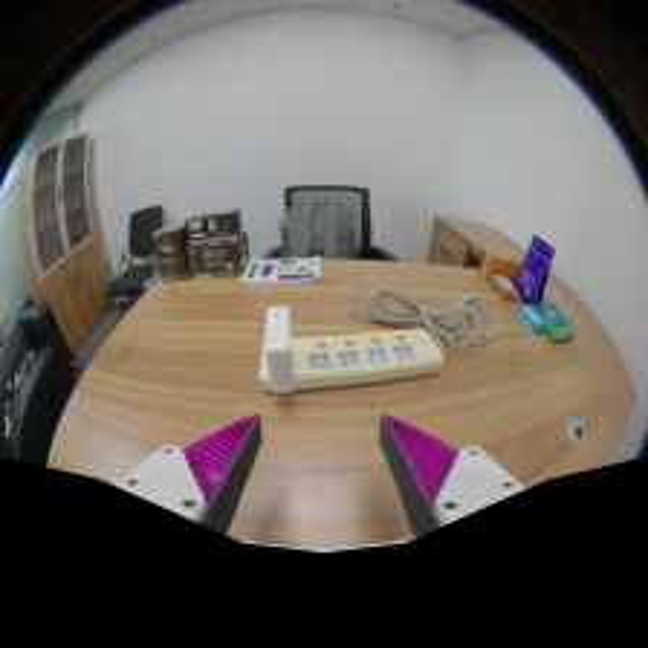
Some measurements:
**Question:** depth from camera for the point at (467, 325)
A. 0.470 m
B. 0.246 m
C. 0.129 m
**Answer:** A

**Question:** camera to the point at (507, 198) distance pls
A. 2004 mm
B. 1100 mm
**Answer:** B

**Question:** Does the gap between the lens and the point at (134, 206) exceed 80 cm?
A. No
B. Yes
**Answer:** B

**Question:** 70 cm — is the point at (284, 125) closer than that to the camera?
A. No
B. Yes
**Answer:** A

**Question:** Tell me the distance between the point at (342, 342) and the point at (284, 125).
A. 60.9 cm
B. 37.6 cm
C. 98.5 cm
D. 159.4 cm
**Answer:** D

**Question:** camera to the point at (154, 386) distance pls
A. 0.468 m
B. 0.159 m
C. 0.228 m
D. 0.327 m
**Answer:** D

